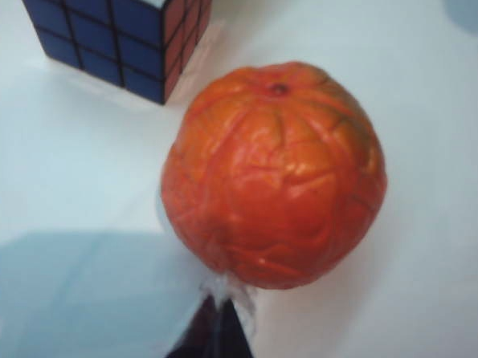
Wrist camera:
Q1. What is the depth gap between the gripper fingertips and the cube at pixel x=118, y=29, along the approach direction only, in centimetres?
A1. 7.5 cm

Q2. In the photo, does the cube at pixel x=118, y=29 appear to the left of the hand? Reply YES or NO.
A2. YES

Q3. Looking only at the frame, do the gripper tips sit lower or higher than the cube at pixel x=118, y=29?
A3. lower

